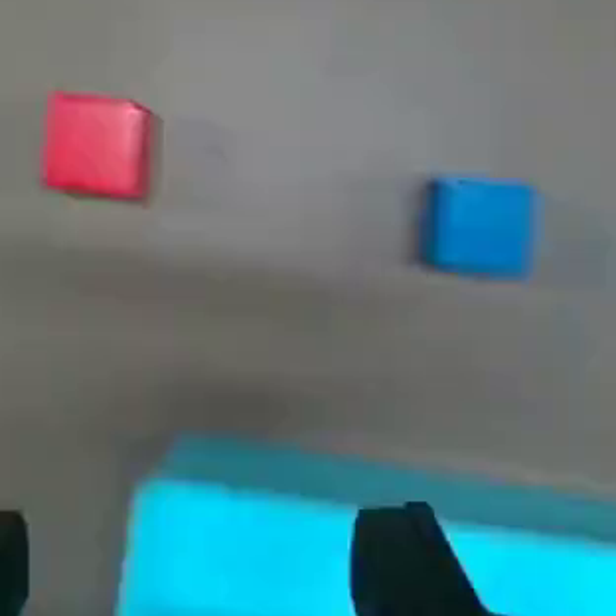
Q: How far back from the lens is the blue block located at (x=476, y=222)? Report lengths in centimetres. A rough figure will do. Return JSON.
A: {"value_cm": 40}
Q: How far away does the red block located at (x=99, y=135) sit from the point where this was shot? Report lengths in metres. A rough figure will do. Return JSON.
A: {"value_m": 0.40}
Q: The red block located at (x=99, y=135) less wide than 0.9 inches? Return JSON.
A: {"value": false}
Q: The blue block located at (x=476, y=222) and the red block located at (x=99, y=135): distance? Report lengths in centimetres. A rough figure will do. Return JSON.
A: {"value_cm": 20}
